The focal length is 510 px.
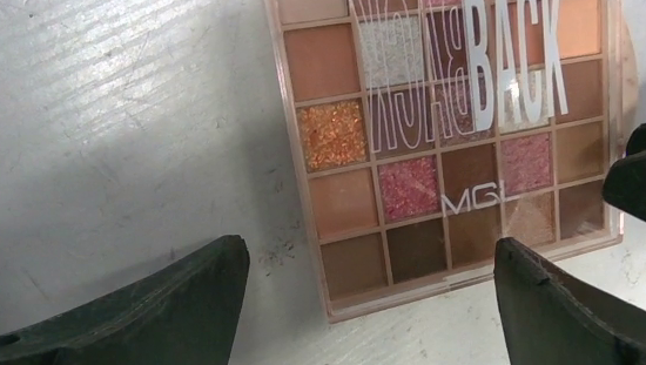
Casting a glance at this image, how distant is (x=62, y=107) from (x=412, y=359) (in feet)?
0.442

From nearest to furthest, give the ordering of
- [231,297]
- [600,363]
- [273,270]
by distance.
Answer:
[600,363] → [231,297] → [273,270]

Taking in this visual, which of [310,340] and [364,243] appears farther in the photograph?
[310,340]

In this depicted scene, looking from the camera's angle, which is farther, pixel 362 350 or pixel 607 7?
pixel 362 350

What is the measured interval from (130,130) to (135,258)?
0.037 meters

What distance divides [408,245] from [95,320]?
0.086 metres

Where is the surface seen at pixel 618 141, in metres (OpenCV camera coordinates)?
(0.096, -0.013, 0.155)

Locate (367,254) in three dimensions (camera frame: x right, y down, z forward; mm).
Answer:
(13, 21, 145)

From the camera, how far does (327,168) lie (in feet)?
0.452

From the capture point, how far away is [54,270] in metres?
0.150

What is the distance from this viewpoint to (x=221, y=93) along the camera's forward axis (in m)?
0.147

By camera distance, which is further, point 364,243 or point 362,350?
point 362,350

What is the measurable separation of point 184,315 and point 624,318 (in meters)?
0.084

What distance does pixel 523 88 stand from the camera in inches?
5.60

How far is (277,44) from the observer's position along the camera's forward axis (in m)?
0.127

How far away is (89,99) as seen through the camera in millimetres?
142

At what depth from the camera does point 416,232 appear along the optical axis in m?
0.146

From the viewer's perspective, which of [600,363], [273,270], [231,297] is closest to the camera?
[600,363]

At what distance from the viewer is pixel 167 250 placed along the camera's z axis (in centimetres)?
15.4

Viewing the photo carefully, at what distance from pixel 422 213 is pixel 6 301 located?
0.117m

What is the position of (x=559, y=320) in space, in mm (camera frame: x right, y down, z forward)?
(43, 25, 87)

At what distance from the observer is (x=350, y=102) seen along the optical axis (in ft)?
0.441

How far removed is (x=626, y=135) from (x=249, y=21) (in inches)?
5.39
